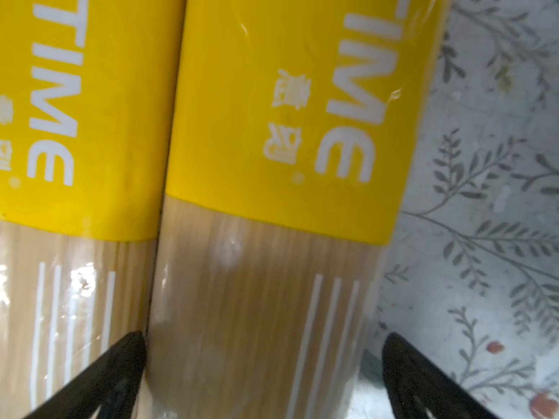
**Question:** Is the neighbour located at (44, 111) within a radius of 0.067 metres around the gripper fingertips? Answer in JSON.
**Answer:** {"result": false}

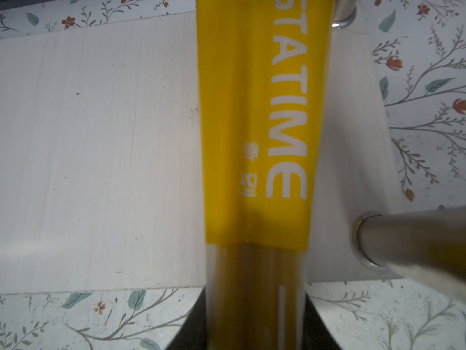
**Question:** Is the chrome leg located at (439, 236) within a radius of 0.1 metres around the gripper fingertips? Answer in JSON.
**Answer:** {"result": true}

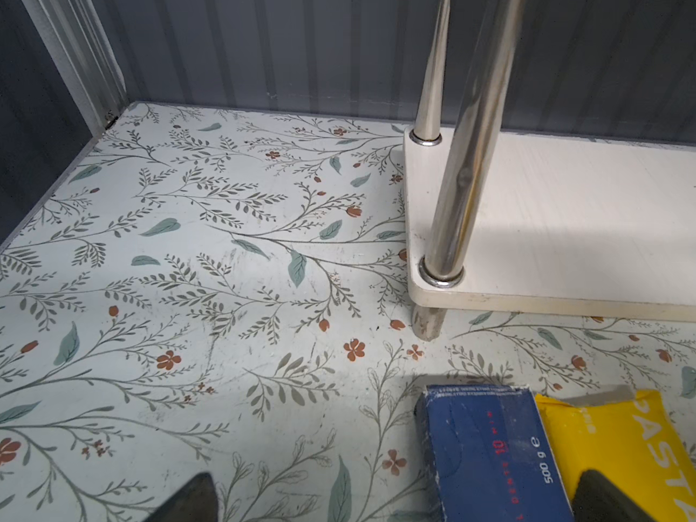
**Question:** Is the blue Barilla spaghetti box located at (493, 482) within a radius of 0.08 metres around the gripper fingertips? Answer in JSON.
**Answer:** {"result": false}

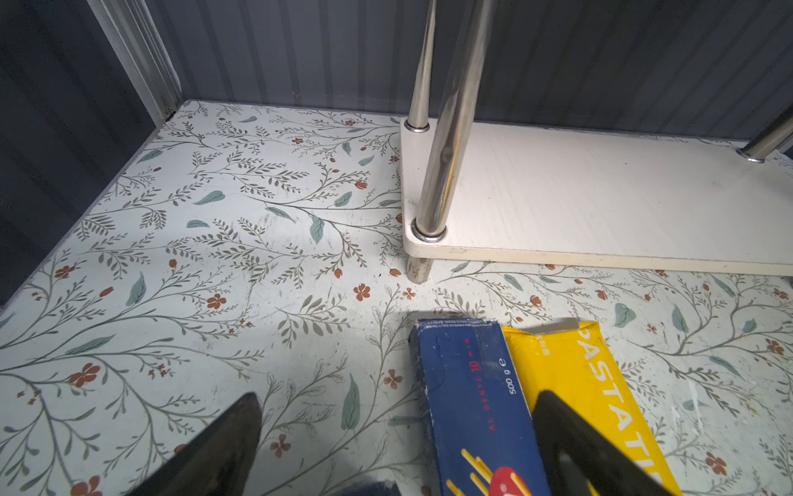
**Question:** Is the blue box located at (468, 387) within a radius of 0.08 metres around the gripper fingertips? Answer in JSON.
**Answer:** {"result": false}

